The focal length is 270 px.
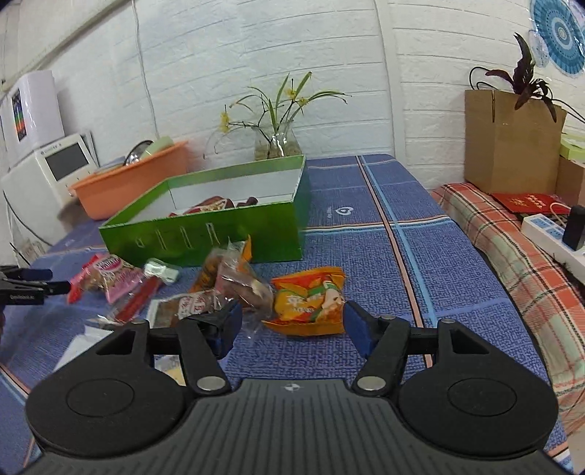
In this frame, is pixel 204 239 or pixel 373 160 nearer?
pixel 204 239

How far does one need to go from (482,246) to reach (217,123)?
711mm

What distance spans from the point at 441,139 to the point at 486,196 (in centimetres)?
20.2

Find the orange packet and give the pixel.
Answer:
(309, 303)

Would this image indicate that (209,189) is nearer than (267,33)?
Yes

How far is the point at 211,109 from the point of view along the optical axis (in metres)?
0.66

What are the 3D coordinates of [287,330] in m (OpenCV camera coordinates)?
(-0.005, 0.067, 0.193)

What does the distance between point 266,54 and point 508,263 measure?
27.77 inches

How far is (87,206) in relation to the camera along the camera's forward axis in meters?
0.56

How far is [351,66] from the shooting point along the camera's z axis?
1.870 ft

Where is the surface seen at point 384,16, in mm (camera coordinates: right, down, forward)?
(221, -552, 476)

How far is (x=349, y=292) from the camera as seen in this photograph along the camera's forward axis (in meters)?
0.24

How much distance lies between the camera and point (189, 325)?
0.09 meters

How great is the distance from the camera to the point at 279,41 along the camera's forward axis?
0.56 m

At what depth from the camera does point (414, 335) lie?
8.4cm

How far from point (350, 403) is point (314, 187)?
0.48 meters

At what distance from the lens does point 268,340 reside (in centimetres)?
20.8

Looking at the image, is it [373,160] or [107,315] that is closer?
[107,315]
